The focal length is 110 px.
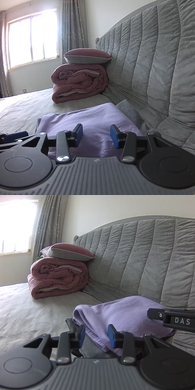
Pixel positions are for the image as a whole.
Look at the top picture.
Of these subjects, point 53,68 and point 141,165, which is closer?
point 141,165

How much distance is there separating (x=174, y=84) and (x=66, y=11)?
264.2 centimetres

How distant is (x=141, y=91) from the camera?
1.755ft

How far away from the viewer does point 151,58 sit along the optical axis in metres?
0.463

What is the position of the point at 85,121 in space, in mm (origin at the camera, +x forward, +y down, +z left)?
(185, 40, 20)

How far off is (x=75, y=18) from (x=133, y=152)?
274.3 cm

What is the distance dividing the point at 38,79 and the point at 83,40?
1345 millimetres

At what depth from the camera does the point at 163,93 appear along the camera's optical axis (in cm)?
38.9

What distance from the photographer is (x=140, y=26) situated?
536 mm

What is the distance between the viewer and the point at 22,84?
2.217 metres

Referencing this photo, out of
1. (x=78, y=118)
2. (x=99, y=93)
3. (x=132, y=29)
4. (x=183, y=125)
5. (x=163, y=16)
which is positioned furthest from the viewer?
(x=99, y=93)

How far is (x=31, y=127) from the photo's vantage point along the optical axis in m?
0.546

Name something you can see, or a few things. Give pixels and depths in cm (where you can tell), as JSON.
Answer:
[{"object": "window", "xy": [32, 40]}, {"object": "rolled maroon quilt", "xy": [78, 84], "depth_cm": 94.4}, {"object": "grey headboard", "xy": [170, 67], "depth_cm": 35.3}]

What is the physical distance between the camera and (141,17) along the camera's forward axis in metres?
0.510

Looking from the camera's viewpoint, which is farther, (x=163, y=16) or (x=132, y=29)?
(x=132, y=29)

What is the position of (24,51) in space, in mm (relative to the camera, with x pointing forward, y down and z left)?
(2142, -1122, 1759)

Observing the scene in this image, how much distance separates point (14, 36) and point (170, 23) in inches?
123.01

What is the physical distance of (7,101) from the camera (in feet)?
3.699
